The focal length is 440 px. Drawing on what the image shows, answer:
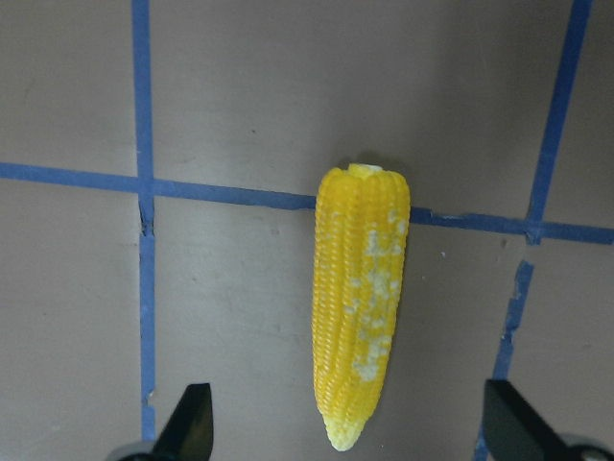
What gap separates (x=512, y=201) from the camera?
26.6 cm

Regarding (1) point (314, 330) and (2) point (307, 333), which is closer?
(1) point (314, 330)

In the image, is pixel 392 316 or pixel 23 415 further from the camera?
pixel 23 415

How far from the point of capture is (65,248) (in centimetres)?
29.0

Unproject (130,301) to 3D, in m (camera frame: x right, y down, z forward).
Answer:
(-0.120, 0.046, 0.298)

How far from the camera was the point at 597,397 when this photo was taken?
11.75 inches

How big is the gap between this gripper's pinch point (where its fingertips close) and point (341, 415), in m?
0.12

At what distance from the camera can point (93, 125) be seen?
0.874 feet

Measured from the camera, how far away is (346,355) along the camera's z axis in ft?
0.82

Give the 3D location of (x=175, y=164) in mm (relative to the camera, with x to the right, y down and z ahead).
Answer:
(-82, -41, 271)

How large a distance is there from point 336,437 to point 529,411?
7.23 inches

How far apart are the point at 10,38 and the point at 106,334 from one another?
0.19 meters

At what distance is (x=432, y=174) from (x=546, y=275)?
0.320 feet

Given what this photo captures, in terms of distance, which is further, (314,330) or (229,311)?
(229,311)

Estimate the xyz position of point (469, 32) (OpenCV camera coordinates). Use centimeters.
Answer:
(8.7, -10.9, 24.2)

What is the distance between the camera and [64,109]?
0.868 feet

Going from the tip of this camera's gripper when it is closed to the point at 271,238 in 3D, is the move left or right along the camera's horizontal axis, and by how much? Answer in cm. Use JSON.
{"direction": "left", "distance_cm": 3.6}

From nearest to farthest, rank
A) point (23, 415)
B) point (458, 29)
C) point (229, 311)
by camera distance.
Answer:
point (458, 29)
point (229, 311)
point (23, 415)

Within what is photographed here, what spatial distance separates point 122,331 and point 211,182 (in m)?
0.12

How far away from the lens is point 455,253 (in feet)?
0.91

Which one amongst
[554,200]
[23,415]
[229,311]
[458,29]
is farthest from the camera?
[23,415]

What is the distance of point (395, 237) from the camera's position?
23.4 centimetres

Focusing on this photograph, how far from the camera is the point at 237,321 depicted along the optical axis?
0.30 metres

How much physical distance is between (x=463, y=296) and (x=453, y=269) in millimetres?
20

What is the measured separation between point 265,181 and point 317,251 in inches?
2.24

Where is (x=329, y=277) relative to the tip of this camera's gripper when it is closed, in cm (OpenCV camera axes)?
(-0.2, -3.3, 8.1)

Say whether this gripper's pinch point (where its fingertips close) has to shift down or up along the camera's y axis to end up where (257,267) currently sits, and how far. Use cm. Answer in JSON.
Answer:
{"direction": "up", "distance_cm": 3.5}
